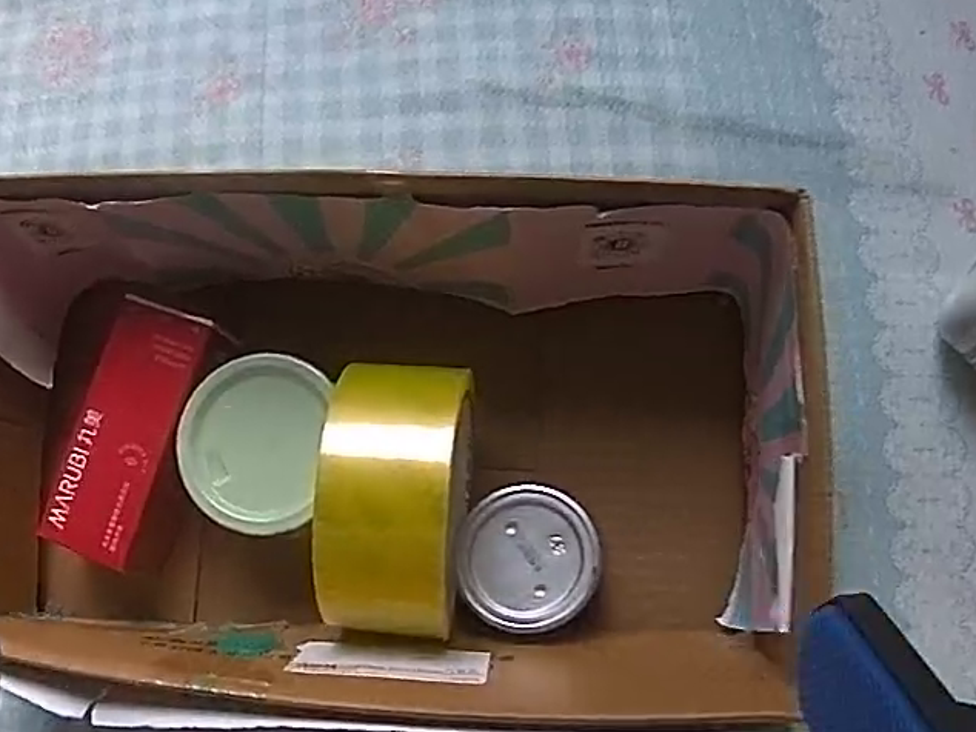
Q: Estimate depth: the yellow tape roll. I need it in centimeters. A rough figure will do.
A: 29 cm.
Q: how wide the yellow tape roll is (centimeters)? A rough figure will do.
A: 5 cm.
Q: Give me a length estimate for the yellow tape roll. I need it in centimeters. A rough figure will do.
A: 9 cm.
